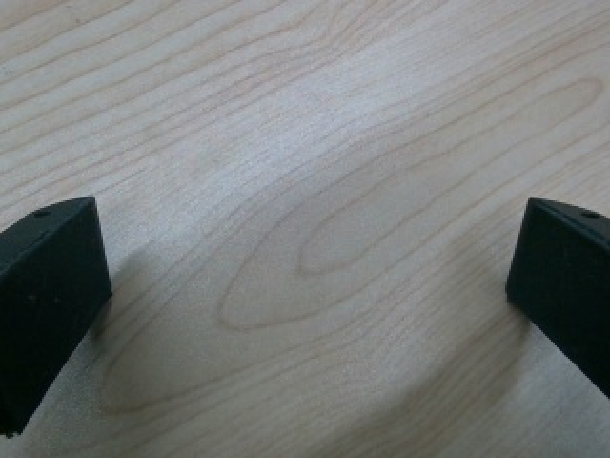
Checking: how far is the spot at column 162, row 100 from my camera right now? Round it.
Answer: ~11 cm.
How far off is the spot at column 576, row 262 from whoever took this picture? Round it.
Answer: ~7 cm.
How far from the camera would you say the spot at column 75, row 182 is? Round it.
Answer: ~10 cm.
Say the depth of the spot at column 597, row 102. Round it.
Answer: ~12 cm.
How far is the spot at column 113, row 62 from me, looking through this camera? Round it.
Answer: ~11 cm.
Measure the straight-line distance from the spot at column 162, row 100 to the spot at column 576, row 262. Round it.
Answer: ~10 cm.
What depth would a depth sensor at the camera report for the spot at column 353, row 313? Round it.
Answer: ~9 cm.
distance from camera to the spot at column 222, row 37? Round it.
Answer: ~12 cm.
